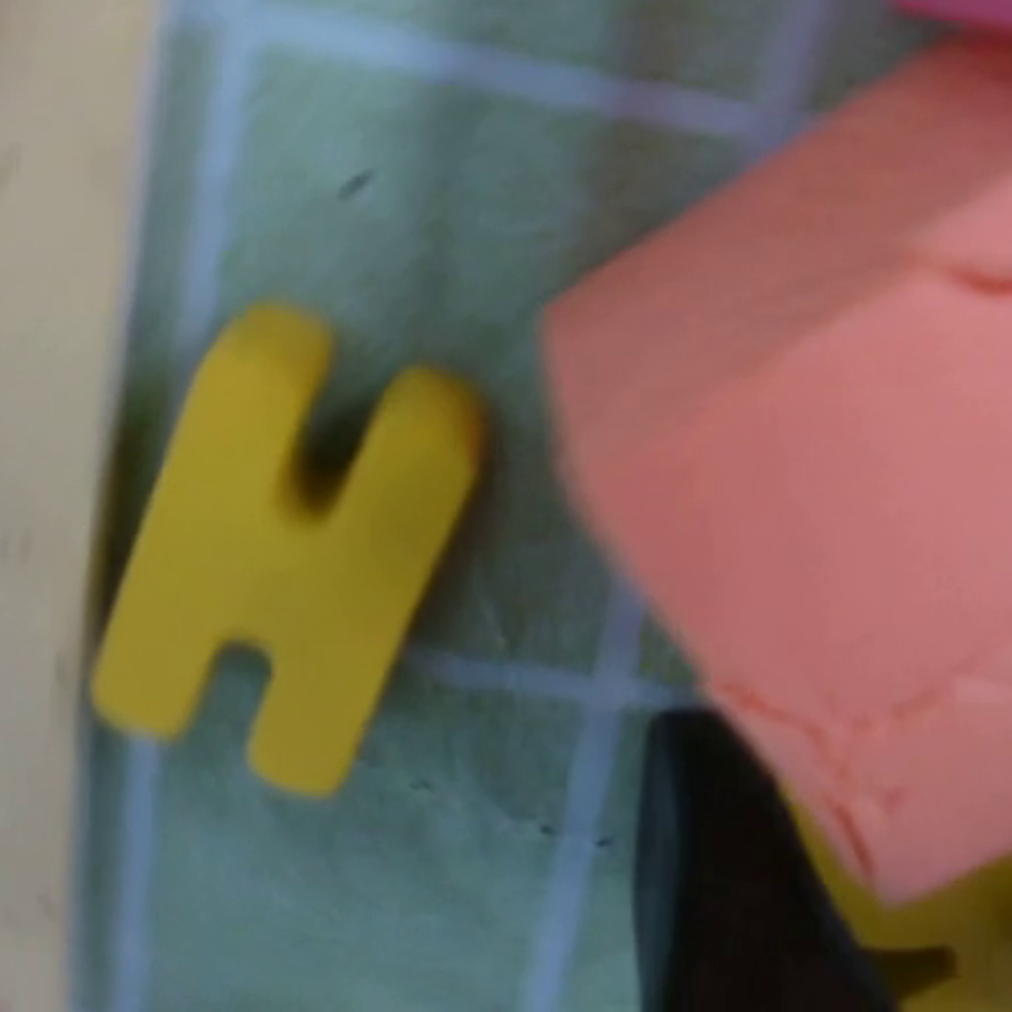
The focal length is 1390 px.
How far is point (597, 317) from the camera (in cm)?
9.4
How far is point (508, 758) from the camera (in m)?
0.123
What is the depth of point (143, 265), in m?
0.110
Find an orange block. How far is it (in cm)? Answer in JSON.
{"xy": [834, 393], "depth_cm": 7.4}
